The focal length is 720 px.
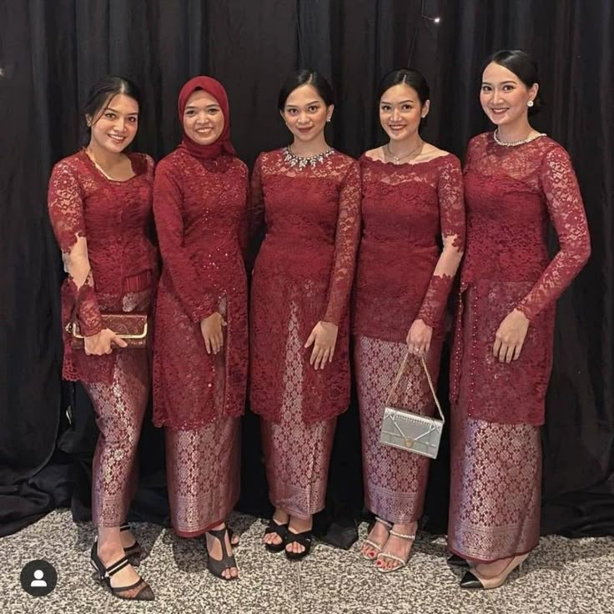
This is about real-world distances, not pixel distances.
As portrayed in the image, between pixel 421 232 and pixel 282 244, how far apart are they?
404mm

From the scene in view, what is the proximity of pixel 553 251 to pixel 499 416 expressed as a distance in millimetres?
683

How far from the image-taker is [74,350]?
203 centimetres

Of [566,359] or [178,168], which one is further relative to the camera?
[566,359]

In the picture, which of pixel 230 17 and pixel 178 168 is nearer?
pixel 178 168

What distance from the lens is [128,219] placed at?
6.58ft

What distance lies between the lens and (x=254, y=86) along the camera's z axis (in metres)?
2.39

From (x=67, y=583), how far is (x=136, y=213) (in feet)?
3.59

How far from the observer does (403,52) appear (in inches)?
93.1

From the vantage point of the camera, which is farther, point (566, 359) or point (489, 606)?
point (566, 359)

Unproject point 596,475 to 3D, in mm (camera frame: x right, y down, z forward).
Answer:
(1011, 591, 2518)

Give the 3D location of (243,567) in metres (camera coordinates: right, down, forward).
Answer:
(-0.19, 0.79, 2.19)

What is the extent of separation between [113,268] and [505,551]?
139 cm

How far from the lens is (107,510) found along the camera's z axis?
208 centimetres

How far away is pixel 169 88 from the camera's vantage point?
235cm

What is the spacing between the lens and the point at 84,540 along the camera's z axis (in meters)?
2.31

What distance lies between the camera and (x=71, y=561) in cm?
220

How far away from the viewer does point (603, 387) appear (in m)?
2.48

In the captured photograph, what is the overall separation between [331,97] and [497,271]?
0.69m

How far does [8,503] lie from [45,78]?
1407 mm

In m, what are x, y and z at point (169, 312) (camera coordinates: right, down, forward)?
(-0.39, 0.02, 2.04)
